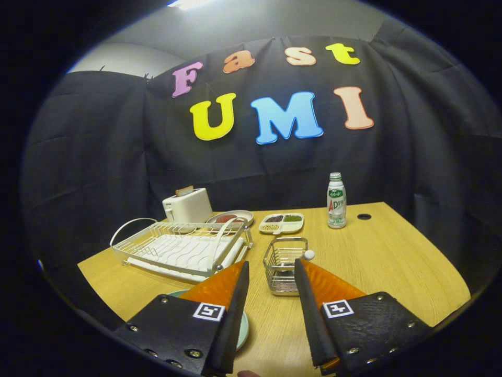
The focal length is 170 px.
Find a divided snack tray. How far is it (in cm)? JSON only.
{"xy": [281, 222], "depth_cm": 61.4}
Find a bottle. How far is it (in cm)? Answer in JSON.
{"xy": [337, 201], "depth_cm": 50.1}
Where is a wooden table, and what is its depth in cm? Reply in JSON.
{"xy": [392, 261], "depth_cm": 28.6}
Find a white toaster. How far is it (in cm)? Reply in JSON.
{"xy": [187, 204], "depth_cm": 63.2}
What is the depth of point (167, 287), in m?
0.279
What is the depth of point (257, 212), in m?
0.830
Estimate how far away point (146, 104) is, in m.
0.851
